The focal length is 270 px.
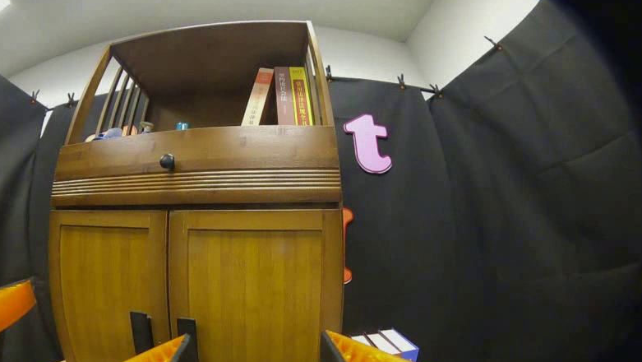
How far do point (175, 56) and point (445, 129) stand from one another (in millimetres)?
1170

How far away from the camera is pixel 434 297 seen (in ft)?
2.944

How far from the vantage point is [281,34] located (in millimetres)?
660

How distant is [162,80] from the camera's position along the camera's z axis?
768mm

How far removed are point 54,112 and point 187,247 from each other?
1391 millimetres

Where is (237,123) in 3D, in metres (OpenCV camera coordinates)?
(-0.278, -0.233, 0.870)

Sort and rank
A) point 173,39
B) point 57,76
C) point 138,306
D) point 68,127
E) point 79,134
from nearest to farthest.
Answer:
point 138,306, point 79,134, point 173,39, point 68,127, point 57,76

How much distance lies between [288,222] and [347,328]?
0.697 meters

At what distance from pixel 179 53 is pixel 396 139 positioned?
35.87 inches

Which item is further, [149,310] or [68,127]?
[68,127]

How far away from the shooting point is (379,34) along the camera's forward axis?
2083 mm

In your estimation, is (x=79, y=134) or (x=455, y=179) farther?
(x=455, y=179)

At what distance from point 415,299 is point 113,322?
3.238 feet

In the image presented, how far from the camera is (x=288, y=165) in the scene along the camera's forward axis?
0.432 metres

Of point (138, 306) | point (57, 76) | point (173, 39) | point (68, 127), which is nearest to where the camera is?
point (138, 306)

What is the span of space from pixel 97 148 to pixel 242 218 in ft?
1.114

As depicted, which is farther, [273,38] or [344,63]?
[344,63]

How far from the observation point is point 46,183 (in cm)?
68.7

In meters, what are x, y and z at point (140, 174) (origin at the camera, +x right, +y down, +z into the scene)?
(-0.306, -0.023, 0.377)

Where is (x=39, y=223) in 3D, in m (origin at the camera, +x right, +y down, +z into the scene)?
(-1.186, 0.161, 0.623)

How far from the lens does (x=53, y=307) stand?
24.6 centimetres

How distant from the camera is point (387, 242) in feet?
3.113

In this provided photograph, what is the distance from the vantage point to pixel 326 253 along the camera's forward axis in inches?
15.58
